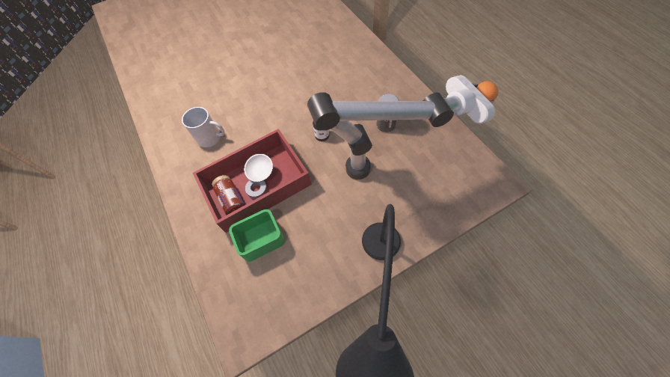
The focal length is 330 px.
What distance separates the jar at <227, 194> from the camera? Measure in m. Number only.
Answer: 0.983
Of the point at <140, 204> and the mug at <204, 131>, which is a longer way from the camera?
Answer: point at <140, 204>
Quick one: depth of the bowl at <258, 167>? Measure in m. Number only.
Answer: 1.063
